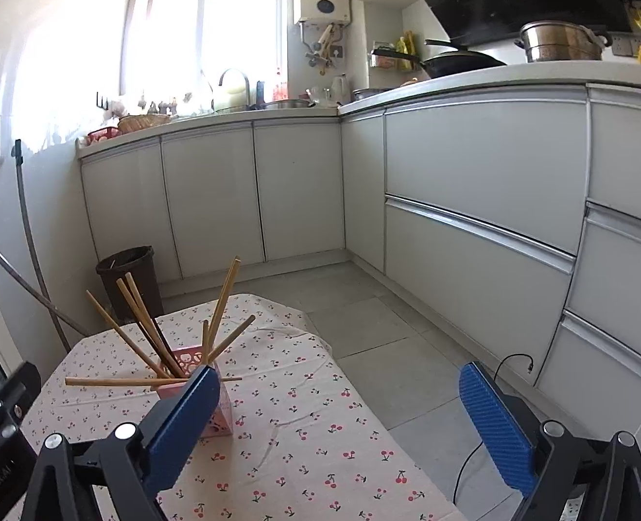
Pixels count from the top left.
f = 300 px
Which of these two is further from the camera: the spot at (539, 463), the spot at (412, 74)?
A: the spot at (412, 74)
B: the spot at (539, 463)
A
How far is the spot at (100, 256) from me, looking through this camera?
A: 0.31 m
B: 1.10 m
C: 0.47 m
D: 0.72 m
B
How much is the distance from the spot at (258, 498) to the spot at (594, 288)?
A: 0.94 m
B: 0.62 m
B
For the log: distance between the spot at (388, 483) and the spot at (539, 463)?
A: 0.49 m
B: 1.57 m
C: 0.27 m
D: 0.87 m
C
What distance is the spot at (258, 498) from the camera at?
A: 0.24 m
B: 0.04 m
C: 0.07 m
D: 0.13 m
A
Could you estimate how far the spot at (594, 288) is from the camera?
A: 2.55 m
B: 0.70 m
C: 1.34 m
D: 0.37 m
D
